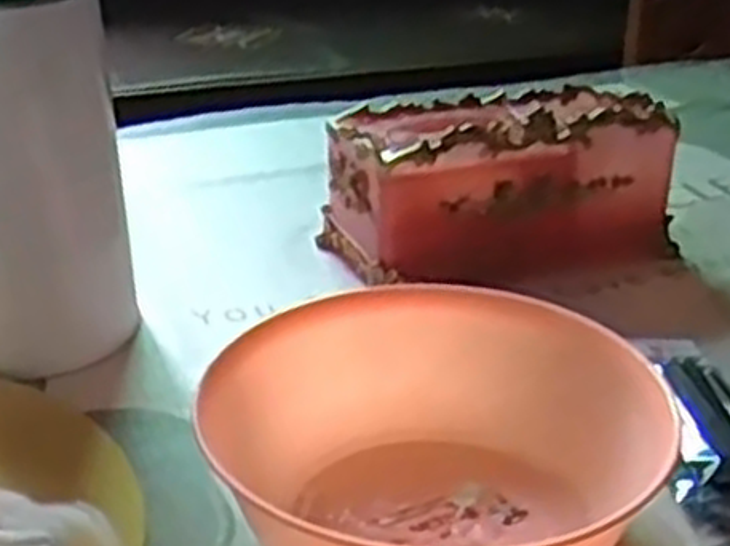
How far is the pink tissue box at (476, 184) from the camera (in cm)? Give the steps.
Opposite edges: (322, 208), (672, 173)
Actual span ≈ 28.4 cm
Span in the image = √((672 - 322)² + (208 - 173)²) = 352 px
Focal length ≈ 1160 px
Depth = focal length · actual span / span in the image = 1160 · 28.4 / 352 = 93.6 cm
